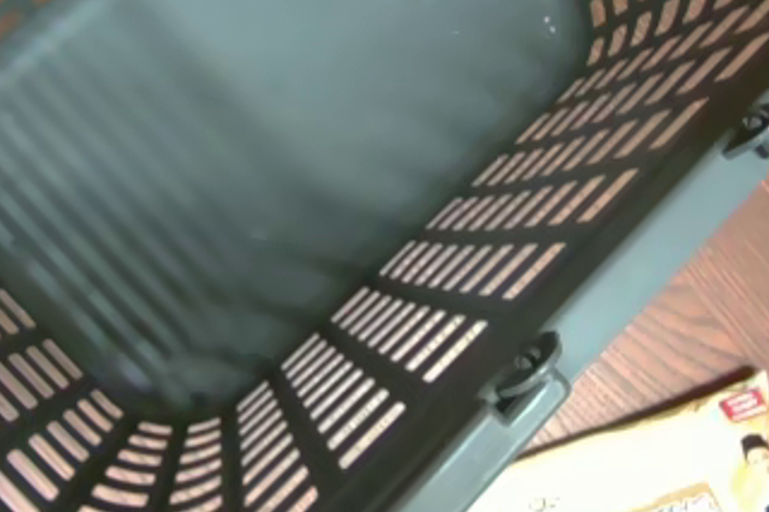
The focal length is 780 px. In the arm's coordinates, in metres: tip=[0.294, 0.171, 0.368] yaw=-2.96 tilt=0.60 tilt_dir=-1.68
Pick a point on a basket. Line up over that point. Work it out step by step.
Basket: pixel (198, 109)
Going straight down, the gripper lands at: (260, 341)
Gap right in the image ~ -0.040 m
Gap up in the image ~ 0.132 m
Image right, in the arm's axes = (cos(yaw), sin(yaw)) = (cos(-2.96), sin(-2.96)) = (-0.984, -0.181)
Image up, in the arm's axes = (-sin(yaw), cos(yaw)) = (0.181, -0.984)
Move = gap right * image right + gap up * image up = -0.040 * (-0.984, -0.181) + 0.132 * (0.181, -0.984) = (0.063, -0.123) m
Goal = tip + move = (0.294, 0.171) + (0.063, -0.123) = (0.357, 0.048) m
Distance to move = sqrt(0.063**2 + (-0.123)**2) = 0.138 m
Lined up before the move (within 0.02 m)? 0.138 >= 0.02, so no
